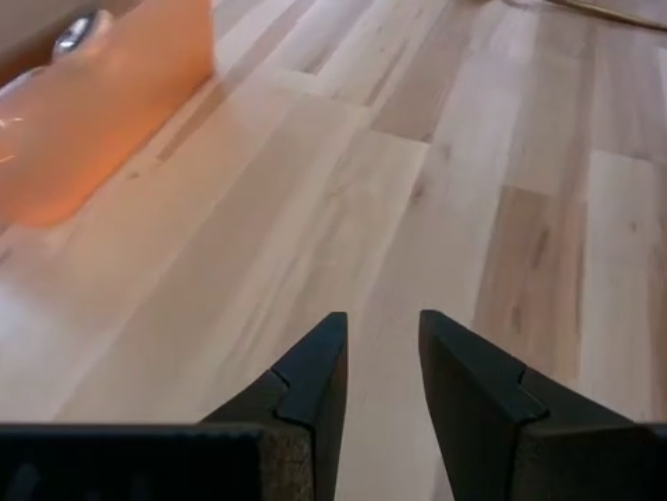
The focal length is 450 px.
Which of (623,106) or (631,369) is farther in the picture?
(623,106)

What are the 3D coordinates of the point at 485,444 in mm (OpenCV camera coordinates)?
(24, 30, 68)

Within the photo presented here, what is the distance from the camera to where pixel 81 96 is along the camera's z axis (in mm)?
212

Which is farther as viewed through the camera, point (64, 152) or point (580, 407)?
point (64, 152)

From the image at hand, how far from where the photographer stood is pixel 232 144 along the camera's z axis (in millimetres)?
264

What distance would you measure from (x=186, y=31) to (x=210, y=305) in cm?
17.5

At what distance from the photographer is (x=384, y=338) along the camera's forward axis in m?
0.18

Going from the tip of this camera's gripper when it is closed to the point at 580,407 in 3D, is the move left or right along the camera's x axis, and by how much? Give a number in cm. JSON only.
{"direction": "right", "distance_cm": 2.1}

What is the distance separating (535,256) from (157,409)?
17.5cm

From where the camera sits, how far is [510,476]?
0.06 m

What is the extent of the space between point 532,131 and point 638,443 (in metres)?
0.26

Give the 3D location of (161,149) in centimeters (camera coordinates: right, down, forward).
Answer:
(-9.9, -5.8, 26.2)

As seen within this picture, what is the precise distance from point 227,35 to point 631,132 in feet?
0.95

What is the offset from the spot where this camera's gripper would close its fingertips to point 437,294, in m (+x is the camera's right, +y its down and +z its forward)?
(0.032, -0.001, 0.088)

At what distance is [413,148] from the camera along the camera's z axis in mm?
259

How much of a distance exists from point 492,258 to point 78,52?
210 mm

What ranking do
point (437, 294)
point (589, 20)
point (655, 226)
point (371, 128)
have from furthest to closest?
point (589, 20)
point (371, 128)
point (655, 226)
point (437, 294)

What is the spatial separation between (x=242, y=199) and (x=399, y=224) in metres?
0.08

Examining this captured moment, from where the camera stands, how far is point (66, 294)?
201 millimetres

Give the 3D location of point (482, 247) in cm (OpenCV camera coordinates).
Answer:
(7.1, -0.2, 21.3)

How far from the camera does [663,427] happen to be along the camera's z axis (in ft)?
0.12

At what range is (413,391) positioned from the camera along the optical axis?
170mm

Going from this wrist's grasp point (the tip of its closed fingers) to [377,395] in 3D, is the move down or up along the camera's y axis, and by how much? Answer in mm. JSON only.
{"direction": "down", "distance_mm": 35}

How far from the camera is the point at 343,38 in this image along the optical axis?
34.2 centimetres

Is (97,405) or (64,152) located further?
(64,152)

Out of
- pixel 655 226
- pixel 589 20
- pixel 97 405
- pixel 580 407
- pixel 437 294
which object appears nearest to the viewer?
pixel 580 407

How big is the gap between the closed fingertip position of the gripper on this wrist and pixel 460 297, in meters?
0.10
